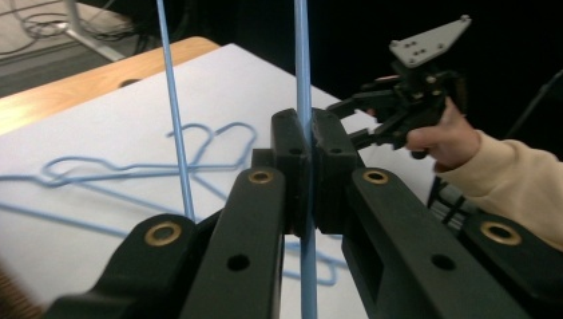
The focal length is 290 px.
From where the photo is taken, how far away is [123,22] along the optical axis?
73.63 inches

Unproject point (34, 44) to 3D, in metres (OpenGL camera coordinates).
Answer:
(-1.317, 0.609, -1.539)

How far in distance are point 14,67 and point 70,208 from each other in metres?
1.579

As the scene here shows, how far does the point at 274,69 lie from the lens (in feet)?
2.074

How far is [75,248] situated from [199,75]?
0.360 metres

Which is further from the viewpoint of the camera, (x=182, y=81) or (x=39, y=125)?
(x=182, y=81)

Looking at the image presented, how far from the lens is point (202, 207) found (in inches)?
13.66

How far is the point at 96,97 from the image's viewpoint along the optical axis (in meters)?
0.465

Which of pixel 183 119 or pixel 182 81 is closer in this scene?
pixel 183 119

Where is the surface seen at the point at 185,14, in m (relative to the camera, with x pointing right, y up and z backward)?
(-0.481, 0.726, -1.446)

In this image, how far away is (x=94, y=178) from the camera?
339 millimetres

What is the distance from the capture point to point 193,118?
0.454 m

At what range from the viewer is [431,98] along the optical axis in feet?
1.066

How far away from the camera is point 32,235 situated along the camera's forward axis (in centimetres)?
28.0

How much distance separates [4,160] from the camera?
1.084 feet

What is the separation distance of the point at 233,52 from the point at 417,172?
17.55 inches

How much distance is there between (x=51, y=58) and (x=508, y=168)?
194.1cm

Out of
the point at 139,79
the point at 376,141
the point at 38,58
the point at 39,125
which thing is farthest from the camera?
the point at 38,58

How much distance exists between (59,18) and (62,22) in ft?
0.195

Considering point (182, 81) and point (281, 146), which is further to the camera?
point (182, 81)

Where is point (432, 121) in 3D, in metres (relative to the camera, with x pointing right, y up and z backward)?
(0.171, 0.043, -0.327)

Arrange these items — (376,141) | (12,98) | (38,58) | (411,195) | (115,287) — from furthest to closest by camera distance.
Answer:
(38,58) → (12,98) → (376,141) → (411,195) → (115,287)

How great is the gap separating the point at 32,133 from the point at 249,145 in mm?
278
